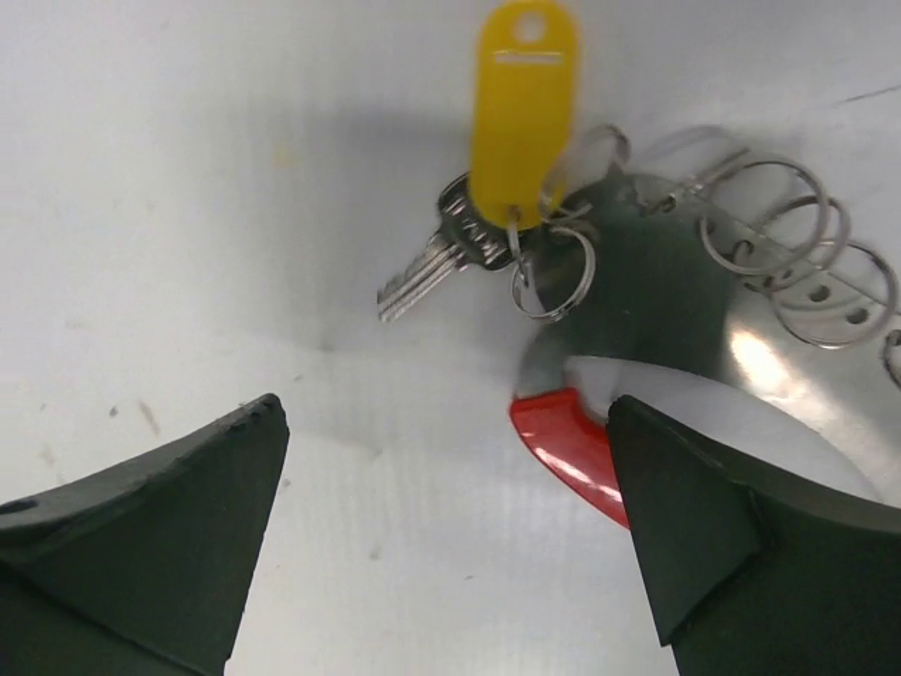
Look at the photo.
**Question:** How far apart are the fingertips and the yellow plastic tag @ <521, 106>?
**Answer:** About 7.7 cm

